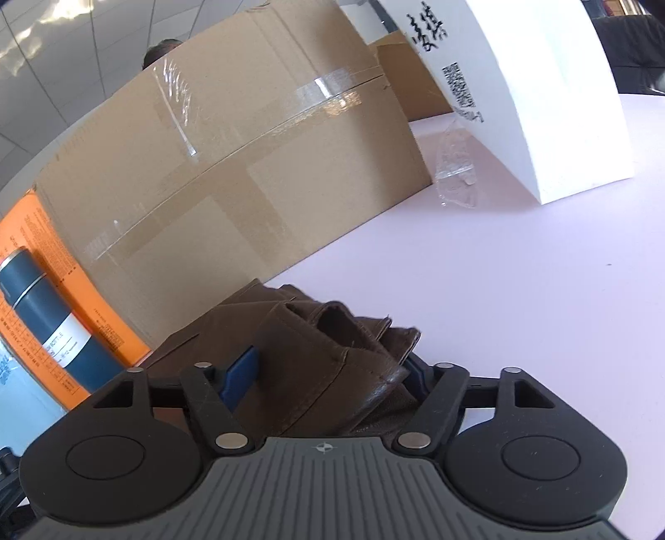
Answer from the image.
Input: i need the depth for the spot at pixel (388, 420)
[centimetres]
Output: It's about 10.5 centimetres away.
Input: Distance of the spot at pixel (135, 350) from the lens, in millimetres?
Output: Its depth is about 349 millimetres.
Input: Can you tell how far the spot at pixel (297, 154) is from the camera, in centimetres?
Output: It's roughly 29.9 centimetres from the lens.
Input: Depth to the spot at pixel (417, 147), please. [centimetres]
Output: I'd say 32.2 centimetres.
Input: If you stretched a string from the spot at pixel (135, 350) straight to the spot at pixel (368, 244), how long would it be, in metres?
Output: Close to 0.323 metres.
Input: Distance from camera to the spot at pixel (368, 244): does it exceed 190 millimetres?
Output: Yep.
